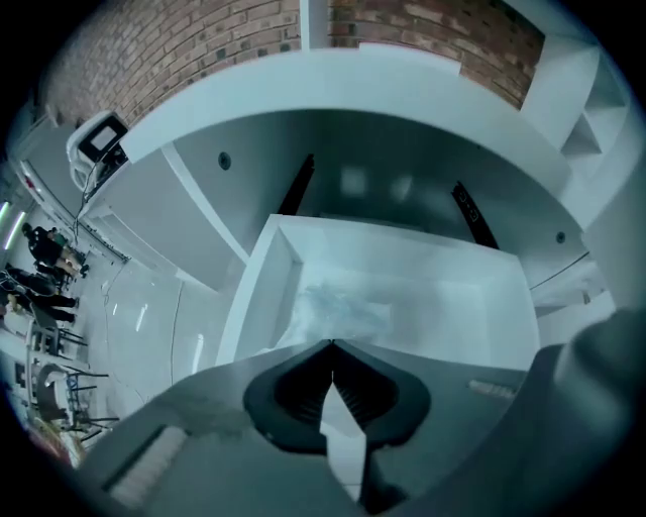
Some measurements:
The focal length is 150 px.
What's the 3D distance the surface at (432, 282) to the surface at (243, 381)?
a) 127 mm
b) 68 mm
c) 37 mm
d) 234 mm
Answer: d
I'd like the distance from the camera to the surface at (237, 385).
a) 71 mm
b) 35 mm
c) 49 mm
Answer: c
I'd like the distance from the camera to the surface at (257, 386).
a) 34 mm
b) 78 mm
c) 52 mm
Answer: c
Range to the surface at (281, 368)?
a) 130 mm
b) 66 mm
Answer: b
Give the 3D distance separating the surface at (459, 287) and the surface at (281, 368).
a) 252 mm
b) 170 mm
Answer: a
